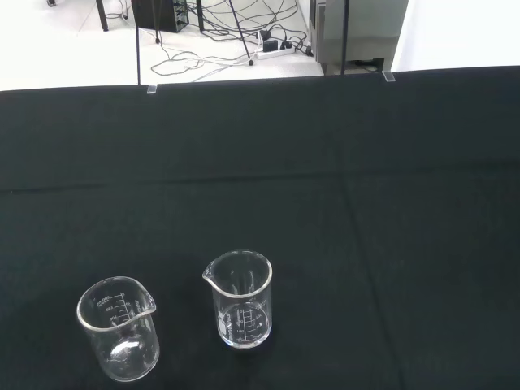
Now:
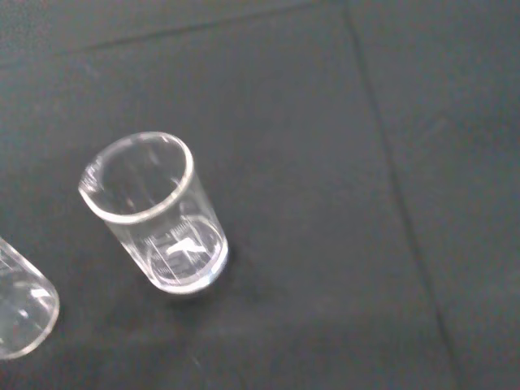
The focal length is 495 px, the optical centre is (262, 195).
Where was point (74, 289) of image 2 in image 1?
[168, 341]
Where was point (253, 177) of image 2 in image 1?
[285, 280]
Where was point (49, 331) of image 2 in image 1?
[153, 366]
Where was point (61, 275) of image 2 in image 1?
[158, 331]
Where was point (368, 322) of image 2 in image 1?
[359, 375]
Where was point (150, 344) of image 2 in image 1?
[223, 378]
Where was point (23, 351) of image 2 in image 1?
[137, 377]
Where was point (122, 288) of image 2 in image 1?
[201, 343]
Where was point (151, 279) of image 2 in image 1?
[225, 338]
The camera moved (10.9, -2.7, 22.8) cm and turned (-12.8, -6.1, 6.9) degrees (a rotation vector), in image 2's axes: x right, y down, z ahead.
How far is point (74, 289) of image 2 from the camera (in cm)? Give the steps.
In image 1: (168, 341)
Lens distortion: small
Corrected for the turn = (168, 341) rotated by (12.8, 6.1, -6.9) degrees = (235, 232)
Disparity in x = 235 − 74 = 161 px
Pixels from centre = 235 − 262 = -27 px
Depth = (focal length × move right − pixels from centre × move ahead) / disparity = (495 × 10.9 − (-27) × 22.8) / 161 = (5395.5 − (-615.6)) / 161 = 6011.1 / 161 = 37.3 cm
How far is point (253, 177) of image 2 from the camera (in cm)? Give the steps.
In image 1: (285, 280)
Lens distortion: small
Corrected for the turn = (285, 280) rotated by (12.8, 6.1, -6.9) degrees = (341, 162)
Disparity in x = 341 − 253 = 88 px
Pixels from centre = 341 − 262 = 79 px
Depth = (focal length × move right − pixels from centre × move ahead) / disparity = (495 × 10.9 − 79 × 22.8) / 88 = (5395.5 − 1801.2) / 88 = 3594.3 / 88 = 40.8 cm
